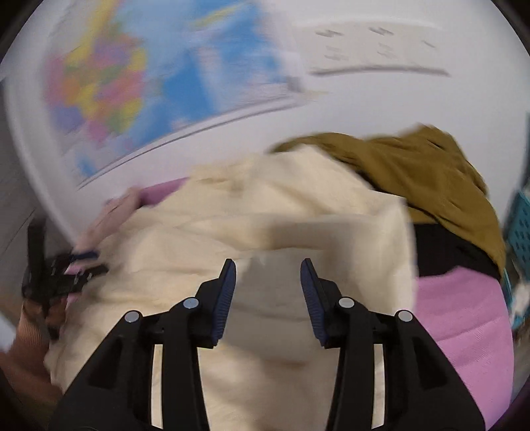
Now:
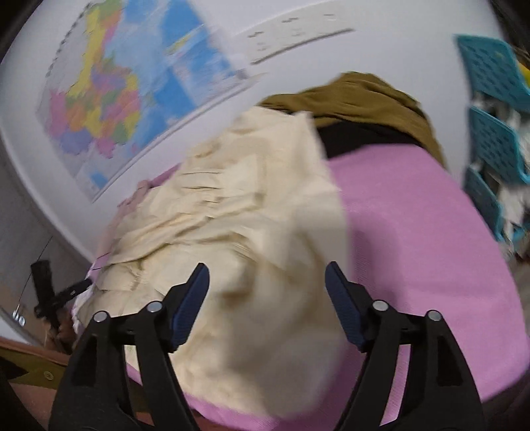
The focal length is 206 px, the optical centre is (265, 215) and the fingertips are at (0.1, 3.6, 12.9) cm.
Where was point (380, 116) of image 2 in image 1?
[479, 233]
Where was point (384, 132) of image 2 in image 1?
[477, 257]
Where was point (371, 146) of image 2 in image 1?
[460, 269]
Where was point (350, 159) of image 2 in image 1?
[436, 280]
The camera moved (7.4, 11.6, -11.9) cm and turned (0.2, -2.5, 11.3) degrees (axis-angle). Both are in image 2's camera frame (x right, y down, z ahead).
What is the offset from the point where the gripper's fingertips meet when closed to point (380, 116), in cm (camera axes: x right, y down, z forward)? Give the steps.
Same point in image 1: (479, 233)
Lens distortion: too large to triangulate
Estimated depth: about 23.5 cm
Right of the camera: about 16.4 cm
Down from the camera: about -14.2 cm
From the fingertips = (right, down, depth) - fingertips = (16.4, -14.2, 23.5) - (0.1, 3.6, 12.9) = (16.3, -17.8, 10.6) cm
Would the fingertips close on that exact spot? no
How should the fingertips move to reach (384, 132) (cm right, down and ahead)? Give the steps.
Same point in image 1: (477, 257)
Lens distortion: too large to triangulate
Estimated depth: about 23.5 cm
Right of the camera: about 16.7 cm
Down from the camera: about -11.7 cm
From the fingertips = (right, down, depth) - fingertips = (16.7, -11.7, 23.5) - (0.1, 3.6, 12.9) = (16.6, -15.3, 10.6) cm
Would the fingertips close on that exact spot? no
